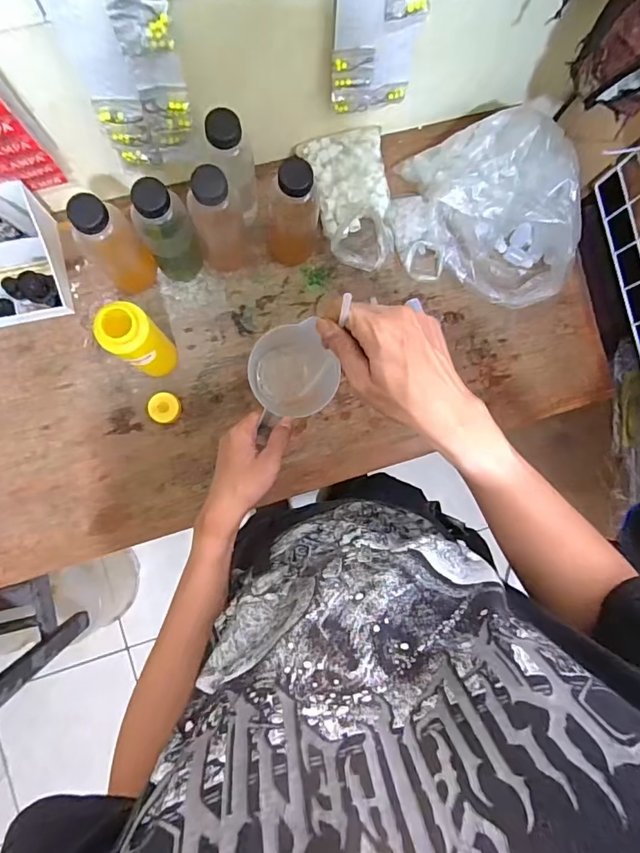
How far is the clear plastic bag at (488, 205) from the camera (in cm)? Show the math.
Opposite edges: (468, 125), (553, 295)
Actual size ~ 27.1 cm
Size in the image = sqrt((553 - 468)**2 + (295 - 125)**2) = 190 px
Focal length ~ 480 px
Depth = focal length * actual size / size in the image = 480 * 27.1 / 190 = 68.5 cm
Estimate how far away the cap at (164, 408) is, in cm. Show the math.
Opposite edges: (146, 408), (182, 408)
Actual size ~ 5.1 cm
Size in the image = 182 - 146 = 36 px
Depth = focal length * actual size / size in the image = 480 * 5.1 / 36 = 68.0 cm
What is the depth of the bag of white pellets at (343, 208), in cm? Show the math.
Opposite edges: (336, 133), (366, 271)
Actual size ~ 20.9 cm
Size in the image = sqrt((366 - 336)**2 + (271 - 133)**2) = 141 px
Depth = focal length * actual size / size in the image = 480 * 20.9 / 141 = 71.1 cm
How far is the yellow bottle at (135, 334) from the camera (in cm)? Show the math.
Opposite edges: (101, 307), (169, 374)
Actual size ~ 12.1 cm
Size in the image = sqrt((169 - 101)**2 + (374 - 307)**2) = 95 px
Depth = focal length * actual size / size in the image = 480 * 12.1 / 95 = 61.1 cm
